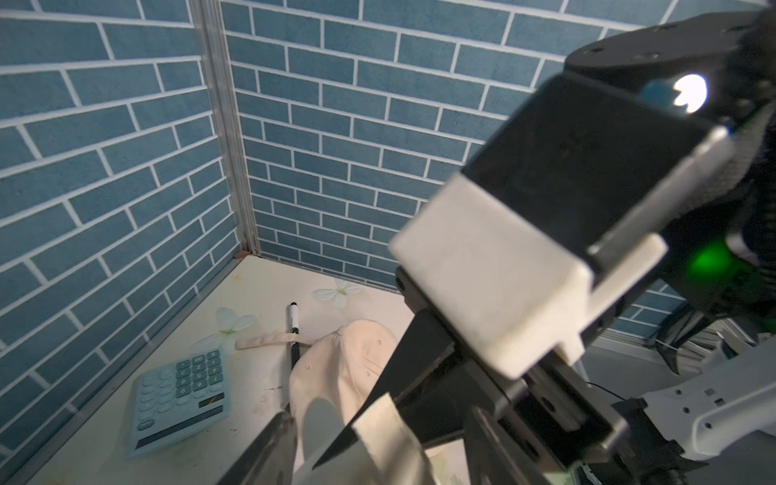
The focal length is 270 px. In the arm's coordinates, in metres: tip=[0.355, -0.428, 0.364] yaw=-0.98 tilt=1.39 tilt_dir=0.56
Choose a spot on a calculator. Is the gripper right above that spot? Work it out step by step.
Calculator: at (182, 401)
Spot straight below the gripper: (379, 414)
Gap right in the image ≈ -0.249 m
Gap up in the image ≈ 0.154 m
Image right, in the arm's axes = (cos(yaw), sin(yaw)) = (cos(-0.98), sin(-0.98)) = (0.557, -0.830)
Image up, in the arm's axes = (-sin(yaw), cos(yaw)) = (0.830, 0.557)
Move = gap right × image right + gap up × image up = -0.249 × (0.557, -0.830) + 0.154 × (0.830, 0.557) = (-0.011, 0.292) m
Target = tip + move = (0.355, -0.428) + (-0.011, 0.292) = (0.344, -0.136) m
Length of the move = √((-0.011)² + 0.292²) = 0.292 m
Lined up (within 0.02 m)? 0.292 ≥ 0.02, so no
